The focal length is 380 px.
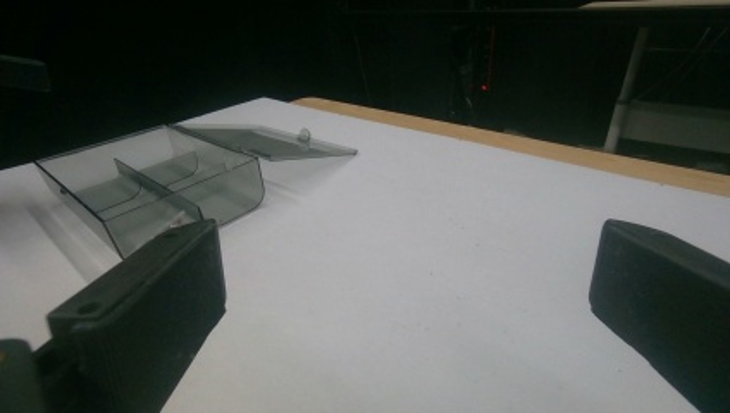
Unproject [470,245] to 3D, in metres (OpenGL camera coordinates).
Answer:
(0.078, -0.029, -0.273)

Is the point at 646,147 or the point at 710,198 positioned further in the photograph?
the point at 646,147

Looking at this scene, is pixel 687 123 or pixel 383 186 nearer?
pixel 383 186

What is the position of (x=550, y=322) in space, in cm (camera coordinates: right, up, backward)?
(10.3, -6.5, -20.7)

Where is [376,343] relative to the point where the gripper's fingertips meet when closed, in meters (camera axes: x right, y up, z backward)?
(-0.003, -0.068, -0.091)

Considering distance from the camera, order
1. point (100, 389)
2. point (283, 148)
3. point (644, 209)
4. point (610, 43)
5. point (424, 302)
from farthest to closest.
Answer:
point (610, 43) → point (283, 148) → point (644, 209) → point (424, 302) → point (100, 389)

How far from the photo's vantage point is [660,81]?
154.9 cm

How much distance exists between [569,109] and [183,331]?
2035 mm

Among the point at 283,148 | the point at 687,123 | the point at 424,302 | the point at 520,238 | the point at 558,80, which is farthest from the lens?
the point at 558,80

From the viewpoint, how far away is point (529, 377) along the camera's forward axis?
0.590 feet

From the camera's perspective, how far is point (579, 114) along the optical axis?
5.722 ft

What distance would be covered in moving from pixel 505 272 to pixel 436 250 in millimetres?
49

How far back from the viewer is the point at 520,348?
0.636ft

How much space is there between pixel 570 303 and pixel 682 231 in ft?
0.428

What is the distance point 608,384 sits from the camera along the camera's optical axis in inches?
6.85

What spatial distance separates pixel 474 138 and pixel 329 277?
12.50 inches

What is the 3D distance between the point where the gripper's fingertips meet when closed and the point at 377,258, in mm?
156

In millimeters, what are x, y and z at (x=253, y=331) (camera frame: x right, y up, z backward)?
(-64, -72, -215)

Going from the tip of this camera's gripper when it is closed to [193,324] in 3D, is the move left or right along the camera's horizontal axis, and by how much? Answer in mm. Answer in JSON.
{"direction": "left", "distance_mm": 42}

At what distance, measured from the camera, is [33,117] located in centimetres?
66.9

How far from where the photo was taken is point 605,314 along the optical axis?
8.0 cm

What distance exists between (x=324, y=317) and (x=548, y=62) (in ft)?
6.305

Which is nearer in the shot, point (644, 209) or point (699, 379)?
point (699, 379)

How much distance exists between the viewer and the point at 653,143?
1.511m

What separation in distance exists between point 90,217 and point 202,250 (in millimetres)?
254

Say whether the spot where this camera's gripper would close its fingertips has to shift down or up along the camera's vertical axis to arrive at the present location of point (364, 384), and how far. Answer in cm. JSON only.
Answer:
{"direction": "down", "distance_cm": 8.1}

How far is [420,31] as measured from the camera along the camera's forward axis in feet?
5.194
